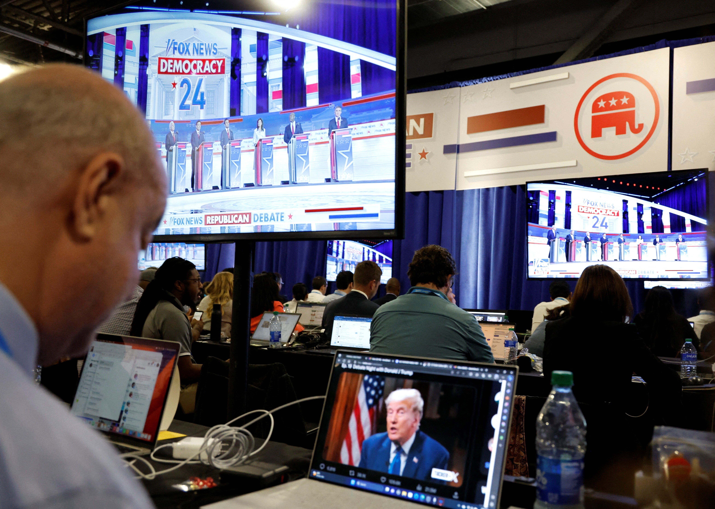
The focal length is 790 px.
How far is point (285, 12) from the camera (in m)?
1.50
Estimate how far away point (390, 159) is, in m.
1.42
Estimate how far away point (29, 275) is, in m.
0.97
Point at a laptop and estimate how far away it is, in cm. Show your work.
Location: (126, 389)
Opposite edges: (119, 454), (134, 338)
Size in the image = √((134 − 119)² + (454 − 338)²) = 117 px
Physical size ≈ 21.0 cm
Distance = focal length × physical size ÷ size in the image = 790 × 21.0 ÷ 117 = 141.8 cm
